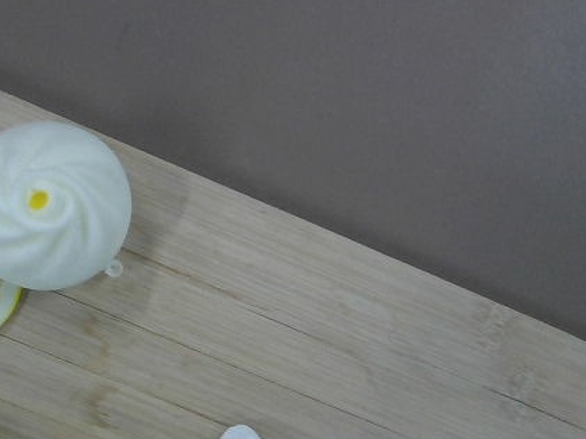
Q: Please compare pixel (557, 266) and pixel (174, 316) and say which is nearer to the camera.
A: Pixel (174, 316).
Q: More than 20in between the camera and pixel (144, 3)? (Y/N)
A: N.
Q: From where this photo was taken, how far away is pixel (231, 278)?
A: ~10.0in.
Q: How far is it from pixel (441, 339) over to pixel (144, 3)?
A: ~7.2in.
